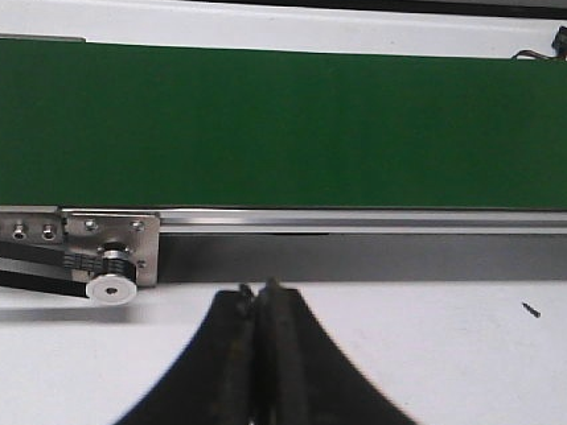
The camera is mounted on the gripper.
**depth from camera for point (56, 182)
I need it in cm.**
I'd estimate 35.0cm.

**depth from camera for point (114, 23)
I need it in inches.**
It's about 22.3in away.

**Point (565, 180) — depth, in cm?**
Point (565, 180) sits about 41.1cm away.

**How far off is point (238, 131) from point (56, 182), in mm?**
Close to 113mm.

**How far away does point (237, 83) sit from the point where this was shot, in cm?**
42.9cm.

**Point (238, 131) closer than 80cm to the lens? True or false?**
true

